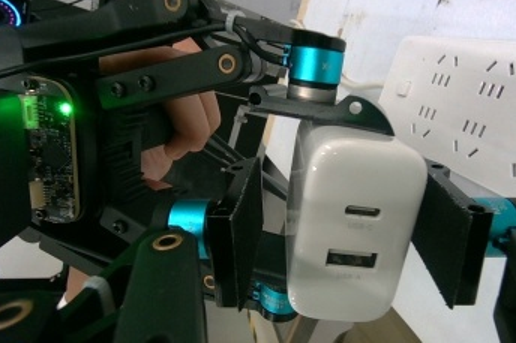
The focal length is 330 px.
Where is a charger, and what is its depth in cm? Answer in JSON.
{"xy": [353, 223], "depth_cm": 6.2}
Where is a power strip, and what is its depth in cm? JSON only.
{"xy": [506, 96], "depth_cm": 19.1}
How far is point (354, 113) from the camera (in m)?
0.068
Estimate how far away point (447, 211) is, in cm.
8.6
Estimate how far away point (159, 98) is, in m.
0.081
